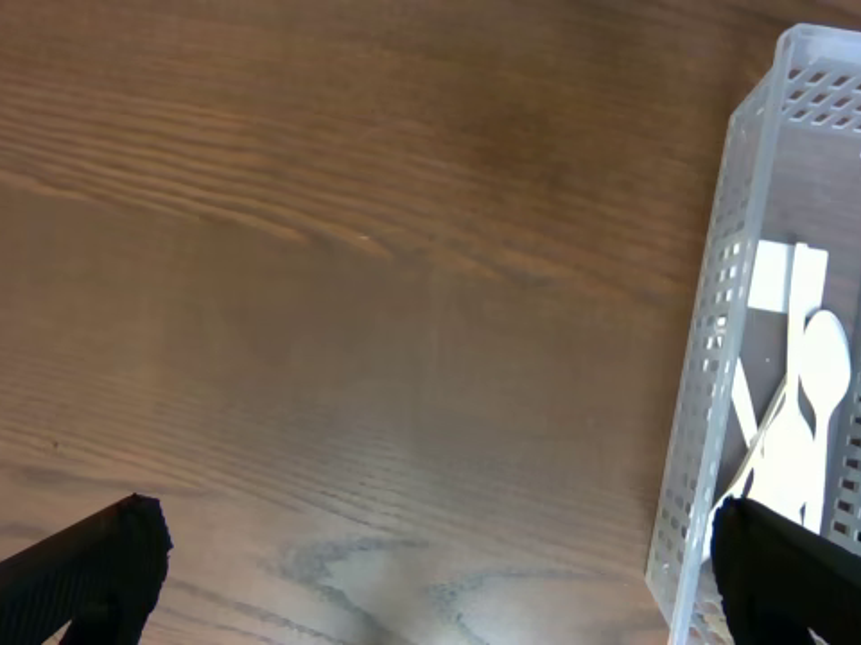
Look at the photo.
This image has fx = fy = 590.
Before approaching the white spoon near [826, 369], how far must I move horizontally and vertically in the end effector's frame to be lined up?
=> Right 25.1 cm; down 11.6 cm
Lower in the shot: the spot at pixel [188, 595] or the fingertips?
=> The spot at pixel [188, 595]
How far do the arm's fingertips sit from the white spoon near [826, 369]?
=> Approximately 37.0 cm
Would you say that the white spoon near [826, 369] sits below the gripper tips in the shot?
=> No
